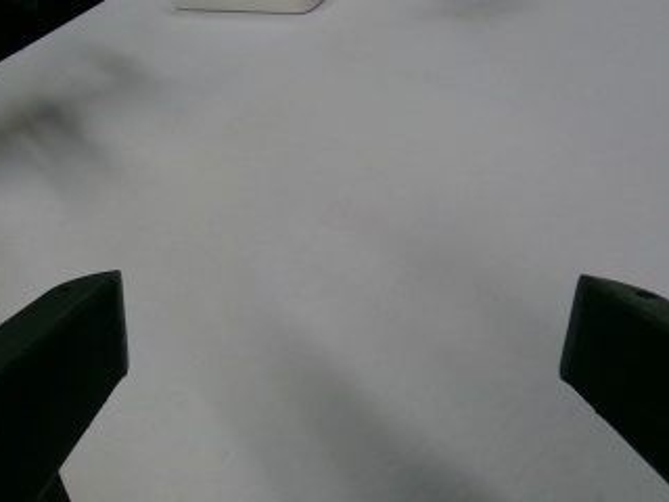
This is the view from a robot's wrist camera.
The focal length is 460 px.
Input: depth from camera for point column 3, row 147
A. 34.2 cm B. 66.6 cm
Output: A. 34.2 cm
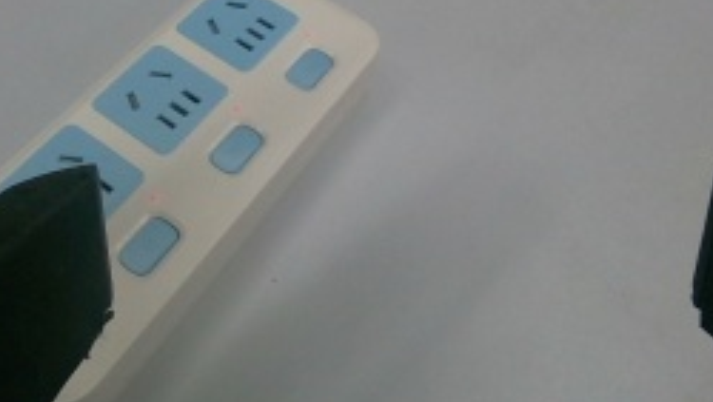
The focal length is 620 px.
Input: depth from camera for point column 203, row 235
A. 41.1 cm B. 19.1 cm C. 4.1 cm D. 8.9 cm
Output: B. 19.1 cm
